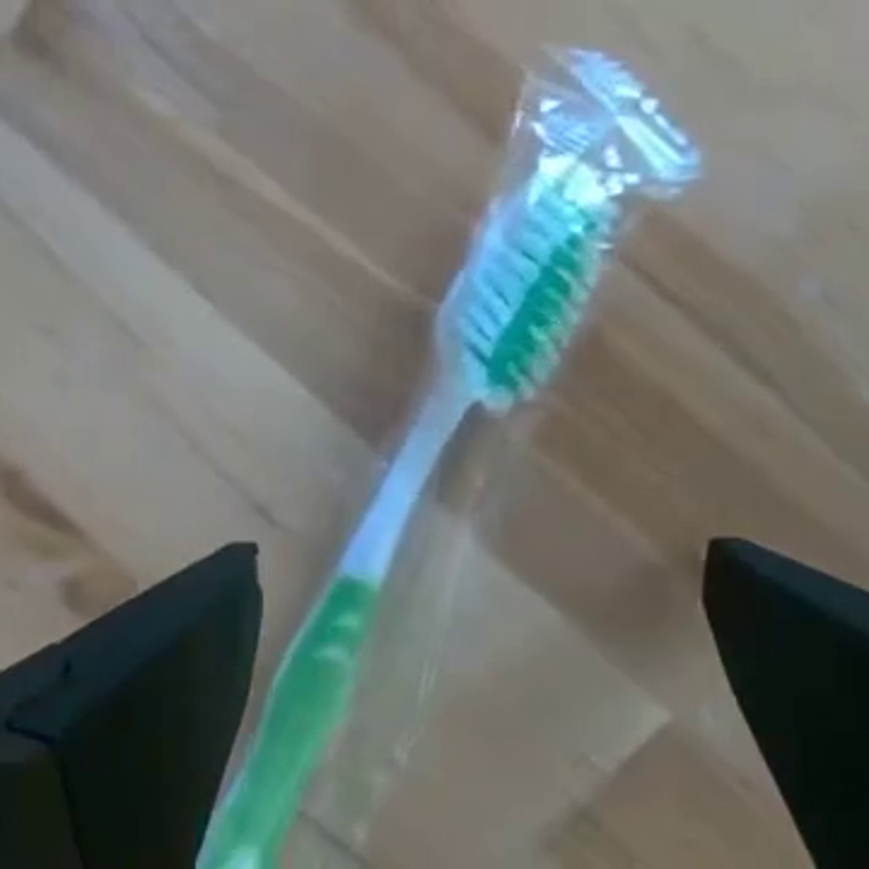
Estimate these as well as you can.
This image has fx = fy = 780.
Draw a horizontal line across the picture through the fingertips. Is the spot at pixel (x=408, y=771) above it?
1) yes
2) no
2

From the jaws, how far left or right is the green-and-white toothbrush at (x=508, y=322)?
right by 1 millimeter

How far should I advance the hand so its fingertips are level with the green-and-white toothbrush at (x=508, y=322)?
11 millimeters

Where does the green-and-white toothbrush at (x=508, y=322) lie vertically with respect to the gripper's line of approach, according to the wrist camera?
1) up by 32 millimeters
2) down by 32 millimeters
1

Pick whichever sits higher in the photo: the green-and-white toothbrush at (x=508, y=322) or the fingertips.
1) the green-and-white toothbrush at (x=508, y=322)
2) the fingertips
1

